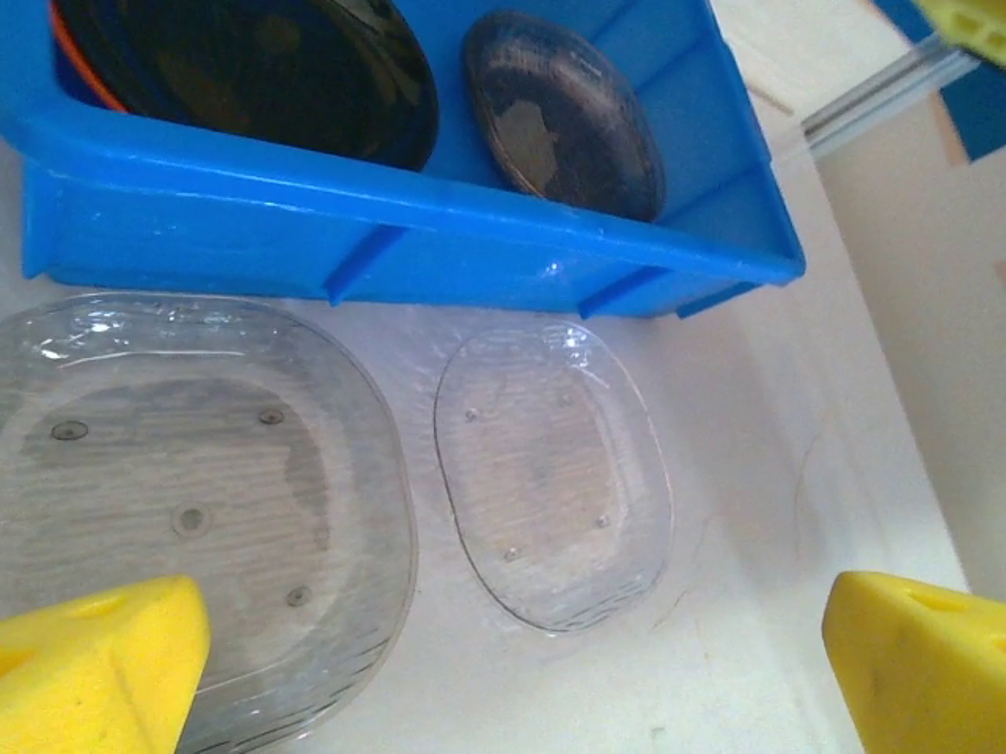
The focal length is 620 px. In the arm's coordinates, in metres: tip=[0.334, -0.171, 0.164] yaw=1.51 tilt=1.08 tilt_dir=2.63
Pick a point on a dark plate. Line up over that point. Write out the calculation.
Dark plate: at (330, 77)
Spot straight below the gripper: (225, 647)
Offset right in the image ≈ -0.008 m (measured in the arm's xy plane; from this camera angle, the point appears right of the landing spot)
Offset up in the image ≈ 0.231 m
Image right, in the arm's axes = (cos(yaw), sin(yaw)) = (cos(1.51), sin(1.51)) = (0.061, 0.998)
Image up, in the arm's axes = (-sin(yaw), cos(yaw)) = (-0.998, 0.061)
Move = offset right × image right + offset up × image up = -0.008 × (0.061, 0.998) + 0.231 × (-0.998, 0.061) = (-0.231, 0.006) m
New position = tip + move = (0.334, -0.171) + (-0.231, 0.006) = (0.103, -0.165) m
Length of the move = √((-0.231)² + 0.006²) = 0.231 m
Lined up before the move (within 0.02 m)? 0.231 ≥ 0.02, so no
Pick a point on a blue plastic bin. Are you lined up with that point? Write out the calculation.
Blue plastic bin: at (200, 187)
Spot straight below the gripper: (225, 647)
Offset right in the image ≈ -0.051 m
Offset up in the image ≈ 0.095 m
Image right, in the arm's axes = (cos(yaw), sin(yaw)) = (cos(1.51), sin(1.51)) = (0.061, 0.998)
Image up, in the arm's axes = (-sin(yaw), cos(yaw)) = (-0.998, 0.061)
Move = offset right × image right + offset up × image up = -0.051 × (0.061, 0.998) + 0.095 × (-0.998, 0.061) = (-0.098, -0.045) m
New position = tip + move = (0.334, -0.171) + (-0.098, -0.045) = (0.236, -0.216) m
Length of the move = √((-0.098)² + (-0.045)²) = 0.108 m
Lined up (within 0.02 m)? 0.108 ≥ 0.02, so no
